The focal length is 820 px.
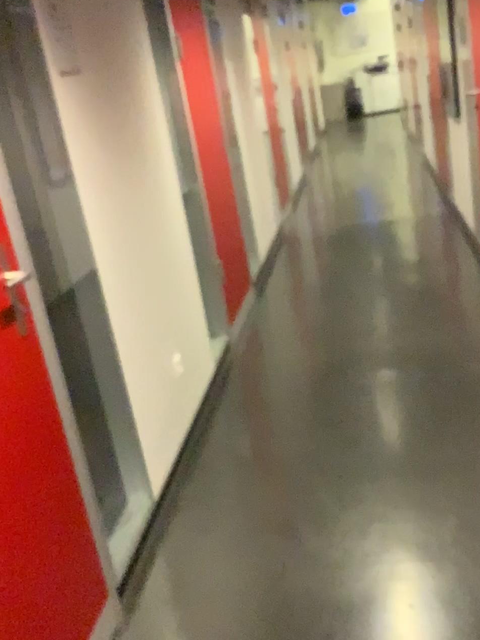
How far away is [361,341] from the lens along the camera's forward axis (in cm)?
416

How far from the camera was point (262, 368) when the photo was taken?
4.05 m

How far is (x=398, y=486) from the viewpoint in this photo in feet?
9.06

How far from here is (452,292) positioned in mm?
4688

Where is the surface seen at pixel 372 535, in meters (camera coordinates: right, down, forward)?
(0.41, 0.67, 2.51)

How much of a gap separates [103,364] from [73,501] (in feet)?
1.87

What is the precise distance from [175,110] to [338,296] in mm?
1575

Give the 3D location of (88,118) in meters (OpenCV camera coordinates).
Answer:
(-0.49, -0.65, 2.67)

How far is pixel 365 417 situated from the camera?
10.9ft

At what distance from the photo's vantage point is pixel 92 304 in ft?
8.62

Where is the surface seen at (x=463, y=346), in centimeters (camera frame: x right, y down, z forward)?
(107, 12, 389)

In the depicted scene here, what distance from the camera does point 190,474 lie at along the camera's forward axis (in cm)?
314

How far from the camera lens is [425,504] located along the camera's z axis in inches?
103

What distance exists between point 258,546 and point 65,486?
71 cm

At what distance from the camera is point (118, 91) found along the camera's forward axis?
9.83 feet

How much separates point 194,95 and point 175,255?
3.89ft
